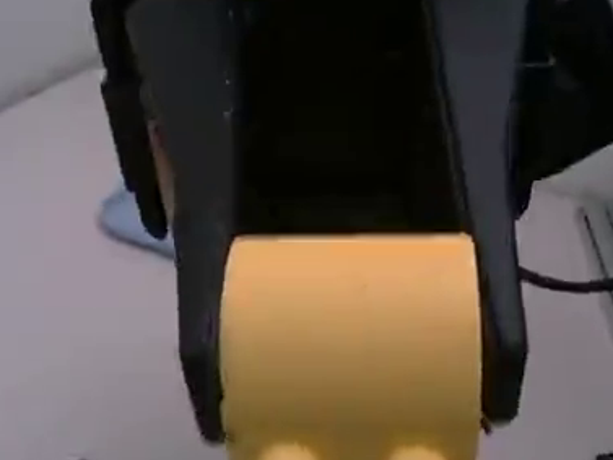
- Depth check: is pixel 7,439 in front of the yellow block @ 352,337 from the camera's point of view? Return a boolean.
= False
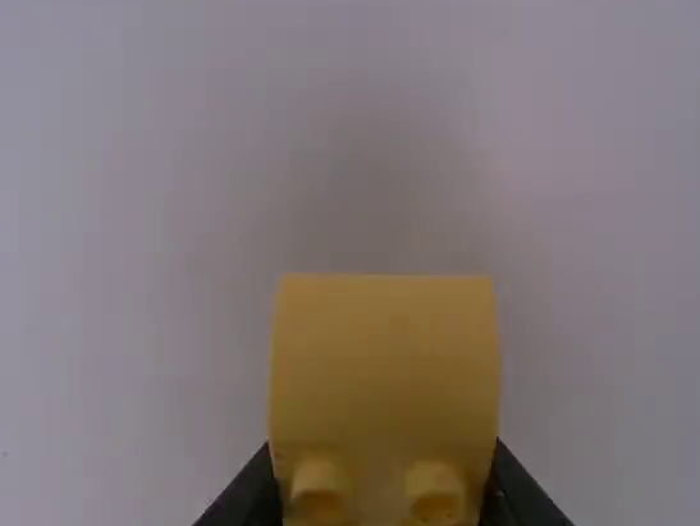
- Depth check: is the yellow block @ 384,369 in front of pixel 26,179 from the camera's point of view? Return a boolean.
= True
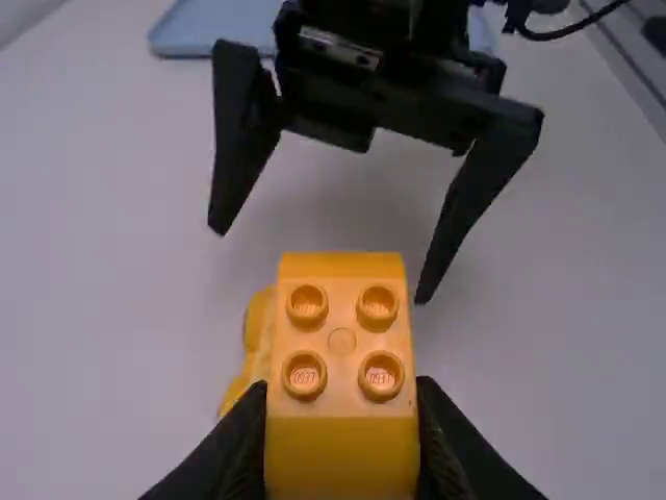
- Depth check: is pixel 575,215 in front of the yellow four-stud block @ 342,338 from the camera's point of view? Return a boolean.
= False
